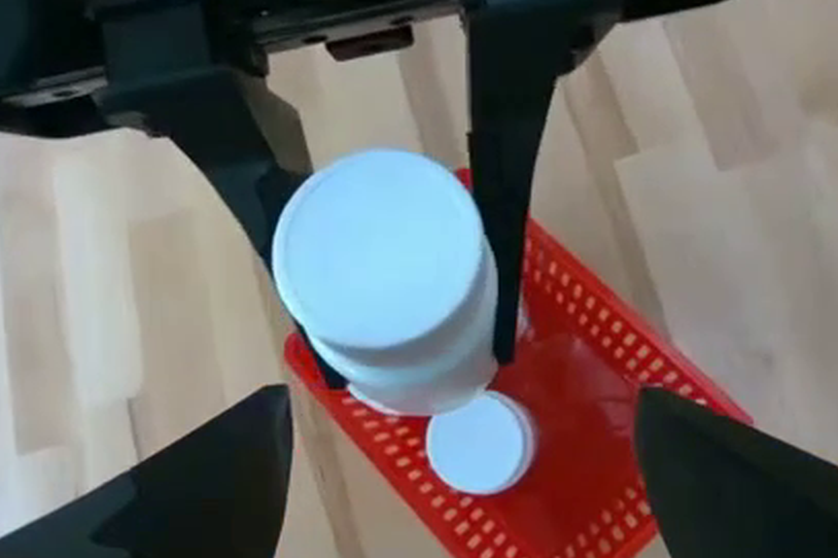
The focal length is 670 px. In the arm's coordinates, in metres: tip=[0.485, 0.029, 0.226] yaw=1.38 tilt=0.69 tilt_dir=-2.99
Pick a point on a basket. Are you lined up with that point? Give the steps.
Basket: at (606, 478)
Going straight down, the gripper lands at: (554, 469)
Error right in the image ≈ 0.022 m
Error up in the image ≈ -0.005 m
Image right, in the arm's axes = (cos(yaw), sin(yaw)) = (cos(1.38), sin(1.38)) = (0.190, 0.982)
Image up, in the arm's axes = (-sin(yaw), cos(yaw)) = (-0.982, 0.190)
Move = error right × image right + error up × image up = 0.022 × (0.190, 0.982) + (-0.005) × (-0.982, 0.190) = (0.009, 0.021) m
Goal = tip + move = (0.485, 0.029) + (0.009, 0.021) = (0.494, 0.050) m
Length of the move = √(0.009² + 0.021²) = 0.023 m
Lined up (within 0.02 m)? 0.023 ≥ 0.02, so no
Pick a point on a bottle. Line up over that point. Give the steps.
Bottle: at (383, 276)
Going straight down, the gripper lands at: (554, 469)
Error right in the image ≈ -0.010 m
Error up in the image ≈ 0.020 m
Image right, in the arm's axes = (cos(yaw), sin(yaw)) = (cos(1.38), sin(1.38)) = (0.190, 0.982)
Image up, in the arm's axes = (-sin(yaw), cos(yaw)) = (-0.982, 0.190)
Move = error right × image right + error up × image up = -0.010 × (0.190, 0.982) + 0.020 × (-0.982, 0.190) = (-0.022, -0.006) m
Goal = tip + move = (0.485, 0.029) + (-0.022, -0.006) = (0.463, 0.023) m
Length of the move = √((-0.022)² + (-0.006)²) = 0.023 m
Already lined up (within 0.02 m)? 0.023 ≥ 0.02, so no
